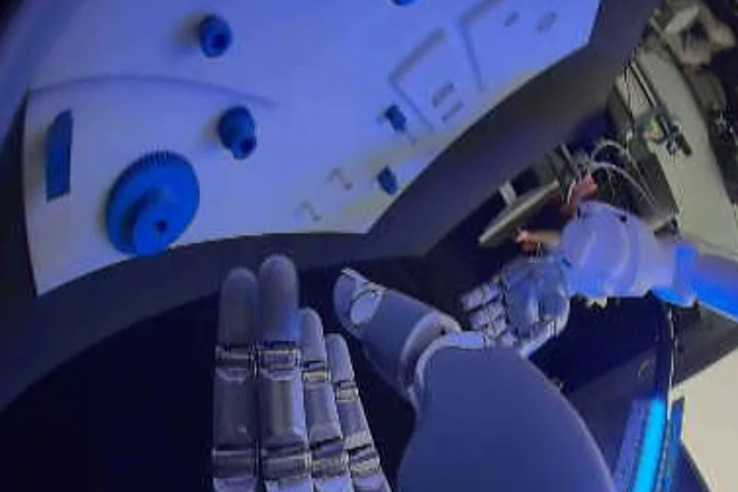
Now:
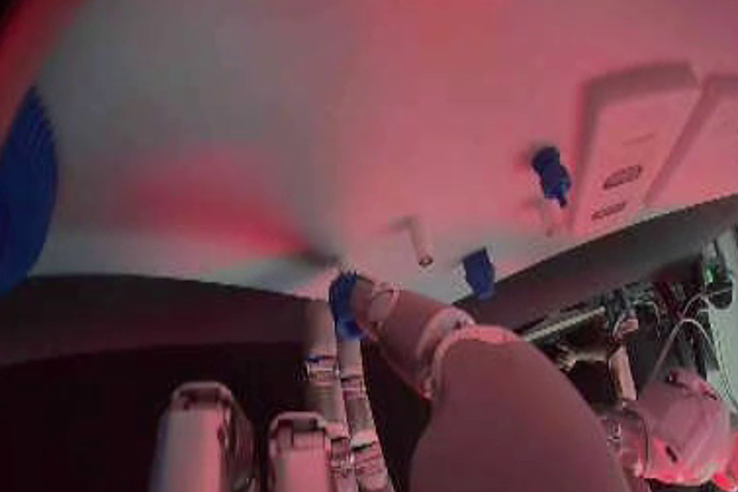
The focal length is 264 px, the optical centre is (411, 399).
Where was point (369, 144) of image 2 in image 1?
[306, 150]
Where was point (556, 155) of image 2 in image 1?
[394, 108]
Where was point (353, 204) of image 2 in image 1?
[305, 175]
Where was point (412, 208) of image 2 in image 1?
[333, 165]
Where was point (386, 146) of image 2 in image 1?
[313, 147]
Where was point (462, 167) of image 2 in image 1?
[349, 138]
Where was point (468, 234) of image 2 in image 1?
[370, 163]
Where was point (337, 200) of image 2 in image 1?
[298, 176]
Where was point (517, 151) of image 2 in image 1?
[373, 118]
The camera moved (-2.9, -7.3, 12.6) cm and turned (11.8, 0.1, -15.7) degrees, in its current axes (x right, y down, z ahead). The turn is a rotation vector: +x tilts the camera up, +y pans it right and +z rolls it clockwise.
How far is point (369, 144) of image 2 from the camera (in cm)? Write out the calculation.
Match in image 1: (306, 150)
Lens distortion: too large to triangulate
Estimated depth ≈ 7.0 cm
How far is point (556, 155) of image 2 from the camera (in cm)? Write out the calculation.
Match in image 1: (394, 108)
Lens distortion: too large to triangulate
Estimated depth ≈ 8.8 cm
